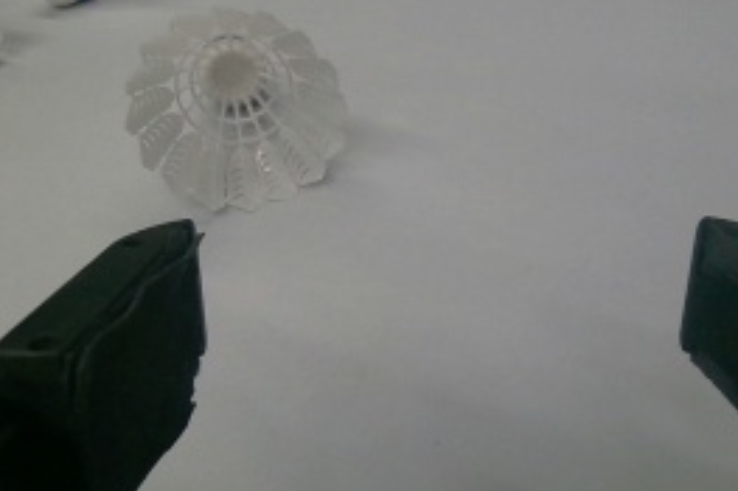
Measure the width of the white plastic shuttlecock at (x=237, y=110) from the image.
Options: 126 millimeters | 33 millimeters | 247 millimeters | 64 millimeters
64 millimeters
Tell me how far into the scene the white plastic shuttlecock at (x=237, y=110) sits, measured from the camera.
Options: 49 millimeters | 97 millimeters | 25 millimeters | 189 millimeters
189 millimeters
